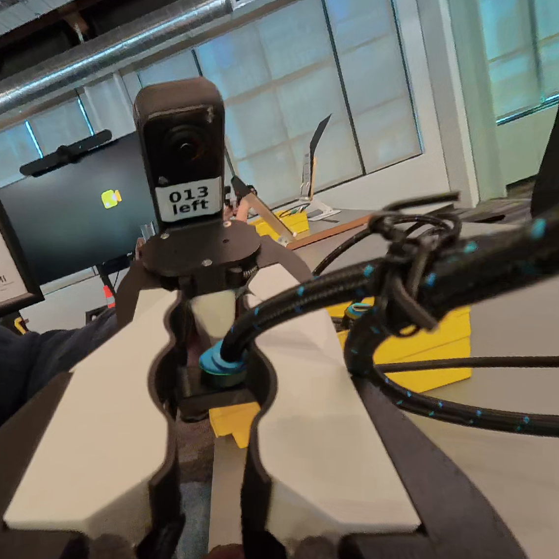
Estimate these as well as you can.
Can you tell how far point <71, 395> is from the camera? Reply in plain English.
From the viewpoint of this photo, point <71, 395> is 0.08 m away.
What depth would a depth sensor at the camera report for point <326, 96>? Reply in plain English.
Along the camera's viewing axis, point <326, 96> is 5.27 m out.
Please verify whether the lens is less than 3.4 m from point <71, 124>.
No
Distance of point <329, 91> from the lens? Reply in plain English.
Measured from the camera, point <329, 91> is 5.27 m away.
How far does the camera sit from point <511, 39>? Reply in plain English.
Point <511, 39> has a depth from the camera of 5.24 m.
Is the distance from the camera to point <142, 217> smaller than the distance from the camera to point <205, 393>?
No
